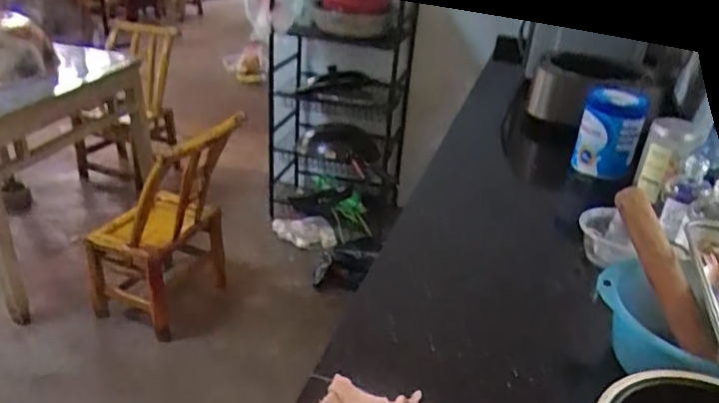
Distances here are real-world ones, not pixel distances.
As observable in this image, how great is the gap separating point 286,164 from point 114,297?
107.2 centimetres

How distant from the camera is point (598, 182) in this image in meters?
1.303

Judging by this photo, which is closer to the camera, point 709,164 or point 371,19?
point 709,164

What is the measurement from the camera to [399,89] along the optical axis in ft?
8.083

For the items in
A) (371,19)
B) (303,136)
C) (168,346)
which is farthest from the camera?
(303,136)

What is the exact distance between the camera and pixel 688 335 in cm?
80.6

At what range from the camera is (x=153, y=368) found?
1641 millimetres

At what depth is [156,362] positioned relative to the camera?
170.6cm

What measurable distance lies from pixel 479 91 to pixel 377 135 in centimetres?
47.1

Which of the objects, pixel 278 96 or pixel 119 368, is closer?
pixel 119 368

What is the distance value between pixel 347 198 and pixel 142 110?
90.9cm

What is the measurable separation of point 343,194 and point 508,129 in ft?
2.705

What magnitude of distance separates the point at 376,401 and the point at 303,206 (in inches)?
79.67

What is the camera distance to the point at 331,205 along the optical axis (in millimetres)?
2665

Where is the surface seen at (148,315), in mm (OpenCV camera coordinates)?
(-658, 356, 1873)

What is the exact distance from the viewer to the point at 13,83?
186.8 cm

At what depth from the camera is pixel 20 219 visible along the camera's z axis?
243.9 cm

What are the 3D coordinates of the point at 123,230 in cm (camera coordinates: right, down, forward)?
(-77.8, 9.7, 198.0)

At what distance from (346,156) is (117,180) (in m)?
1.131

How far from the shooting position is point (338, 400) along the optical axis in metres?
0.734

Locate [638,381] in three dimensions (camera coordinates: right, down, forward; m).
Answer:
(0.292, 0.188, 0.628)

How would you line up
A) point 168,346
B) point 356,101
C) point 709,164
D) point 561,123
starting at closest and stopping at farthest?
point 709,164 → point 561,123 → point 168,346 → point 356,101
